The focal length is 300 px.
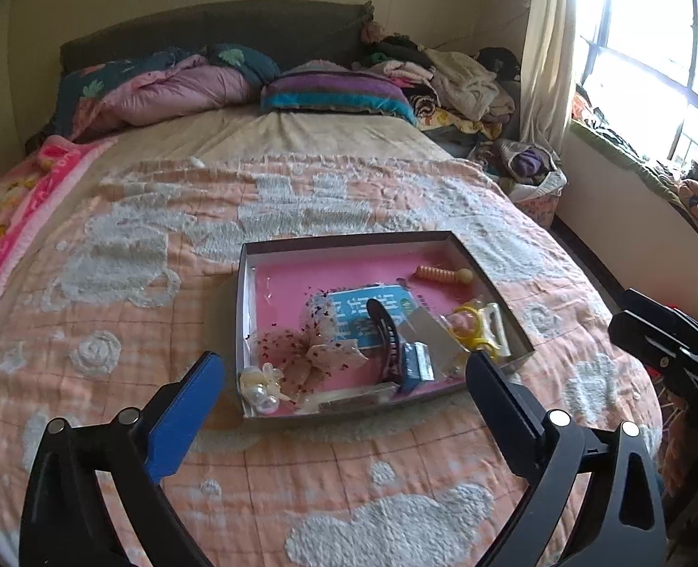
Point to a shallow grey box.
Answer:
(246,304)

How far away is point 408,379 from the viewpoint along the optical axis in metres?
0.255

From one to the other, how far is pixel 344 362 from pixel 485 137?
5.786ft

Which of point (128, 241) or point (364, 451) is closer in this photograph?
point (364, 451)

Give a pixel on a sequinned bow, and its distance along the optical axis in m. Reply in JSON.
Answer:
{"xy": [314, 352], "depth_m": 0.266}

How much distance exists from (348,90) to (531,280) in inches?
37.62

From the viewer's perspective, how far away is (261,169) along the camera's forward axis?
0.574 meters

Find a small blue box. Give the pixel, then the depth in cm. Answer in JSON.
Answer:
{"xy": [416, 362], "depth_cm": 26.8}

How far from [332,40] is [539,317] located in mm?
1910

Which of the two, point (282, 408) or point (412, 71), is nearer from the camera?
point (282, 408)

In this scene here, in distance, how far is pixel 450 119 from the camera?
1.433 metres

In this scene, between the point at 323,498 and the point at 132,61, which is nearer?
the point at 323,498

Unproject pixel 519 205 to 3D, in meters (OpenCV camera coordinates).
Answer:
(0.863, -0.385, 1.298)

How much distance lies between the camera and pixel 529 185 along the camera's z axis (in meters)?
1.243

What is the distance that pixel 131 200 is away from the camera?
0.456 metres

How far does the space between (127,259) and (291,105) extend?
0.869 metres

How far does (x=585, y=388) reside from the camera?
293 millimetres

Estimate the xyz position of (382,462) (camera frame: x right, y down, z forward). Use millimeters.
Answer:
(30, 157, 228)

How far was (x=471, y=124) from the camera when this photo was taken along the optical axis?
146.4 centimetres

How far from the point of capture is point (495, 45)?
55.05 inches
